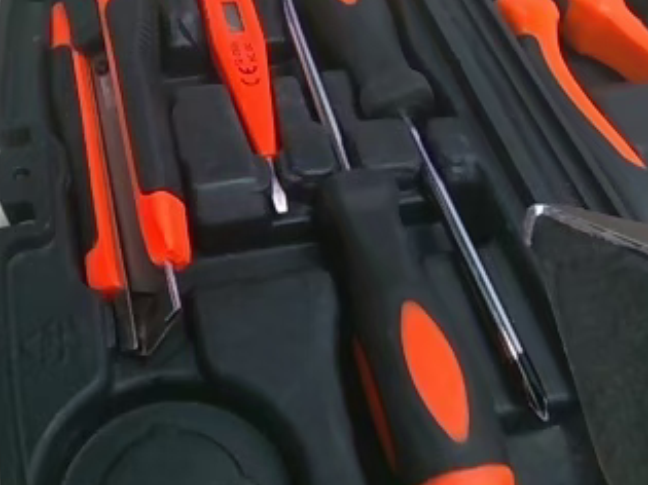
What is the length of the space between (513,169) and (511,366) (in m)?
0.054

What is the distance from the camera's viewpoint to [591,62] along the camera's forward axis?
274 millimetres

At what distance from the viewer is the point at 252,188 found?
0.739 feet

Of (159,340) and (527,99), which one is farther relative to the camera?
(527,99)

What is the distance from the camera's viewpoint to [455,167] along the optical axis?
0.232m

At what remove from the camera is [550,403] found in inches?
7.80

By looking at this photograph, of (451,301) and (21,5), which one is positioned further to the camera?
(21,5)

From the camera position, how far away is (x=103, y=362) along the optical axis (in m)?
0.191

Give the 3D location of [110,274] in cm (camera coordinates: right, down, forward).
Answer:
(-5.5, 0.8, 20.4)

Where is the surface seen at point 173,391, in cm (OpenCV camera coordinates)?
(-3.6, 3.5, 19.3)

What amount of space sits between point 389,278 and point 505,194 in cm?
4.5

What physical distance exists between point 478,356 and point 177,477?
0.248 ft

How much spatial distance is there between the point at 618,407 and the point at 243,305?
0.126m

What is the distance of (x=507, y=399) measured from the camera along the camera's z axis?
199 millimetres

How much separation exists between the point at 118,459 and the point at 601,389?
4.76 inches

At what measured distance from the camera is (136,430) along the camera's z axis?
186mm

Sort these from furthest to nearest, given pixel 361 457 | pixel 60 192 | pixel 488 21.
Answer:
pixel 488 21 > pixel 60 192 > pixel 361 457

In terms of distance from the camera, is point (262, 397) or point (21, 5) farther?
point (21, 5)

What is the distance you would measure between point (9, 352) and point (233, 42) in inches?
4.85

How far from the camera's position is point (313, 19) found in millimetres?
268

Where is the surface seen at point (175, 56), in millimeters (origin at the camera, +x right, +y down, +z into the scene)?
(-50, -63, 264)

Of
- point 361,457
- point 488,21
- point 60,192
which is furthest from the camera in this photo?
point 488,21

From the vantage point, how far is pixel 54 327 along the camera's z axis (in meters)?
0.194
